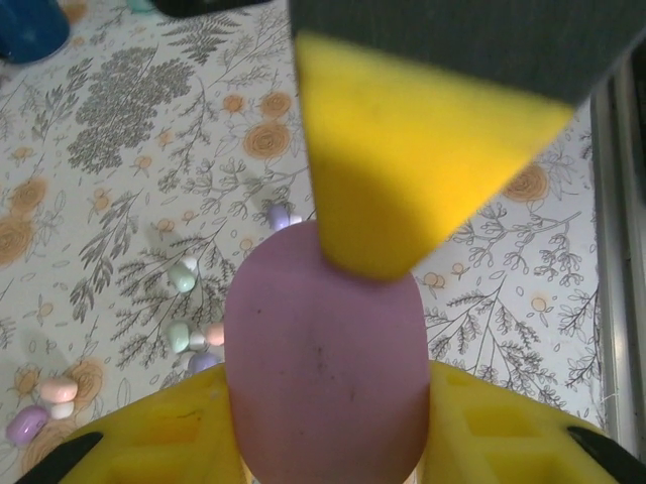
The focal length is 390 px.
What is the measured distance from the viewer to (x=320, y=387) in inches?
2.78

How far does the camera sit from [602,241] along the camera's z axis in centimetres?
26.7

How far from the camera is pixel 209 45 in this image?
0.390 m

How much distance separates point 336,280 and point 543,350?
8.71 inches

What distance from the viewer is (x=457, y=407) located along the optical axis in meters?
0.067

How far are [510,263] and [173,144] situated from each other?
283 mm

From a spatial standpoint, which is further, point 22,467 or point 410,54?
point 22,467

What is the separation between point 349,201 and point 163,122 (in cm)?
34.0

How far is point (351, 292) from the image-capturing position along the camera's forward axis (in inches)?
2.80

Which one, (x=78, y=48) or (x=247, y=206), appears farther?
(x=78, y=48)

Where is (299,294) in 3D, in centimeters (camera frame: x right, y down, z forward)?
(-0.5, 1.0, 7.2)

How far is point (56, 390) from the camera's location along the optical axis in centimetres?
23.8

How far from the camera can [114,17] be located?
424 millimetres

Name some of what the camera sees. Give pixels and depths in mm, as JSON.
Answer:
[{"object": "table", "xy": [525, 304], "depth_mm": 253}, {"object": "earbuds", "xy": [183, 277], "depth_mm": 266}, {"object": "closed lilac case", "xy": [323, 353], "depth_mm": 70}]

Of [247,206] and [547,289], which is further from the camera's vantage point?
[247,206]

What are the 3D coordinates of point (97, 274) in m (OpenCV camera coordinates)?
(-0.168, 0.024, 0.287)

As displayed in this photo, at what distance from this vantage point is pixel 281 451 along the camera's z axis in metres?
0.074

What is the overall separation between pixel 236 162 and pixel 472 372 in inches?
9.17
